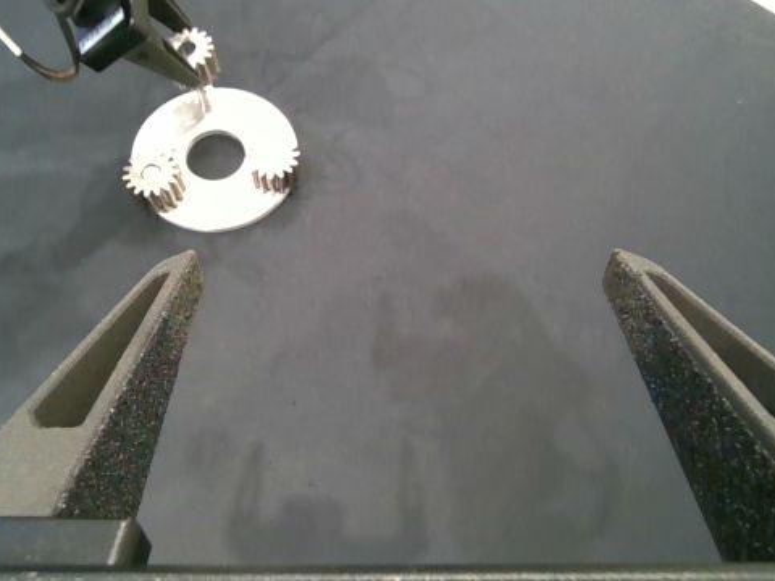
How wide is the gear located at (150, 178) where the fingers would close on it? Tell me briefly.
About 4.1 cm across.
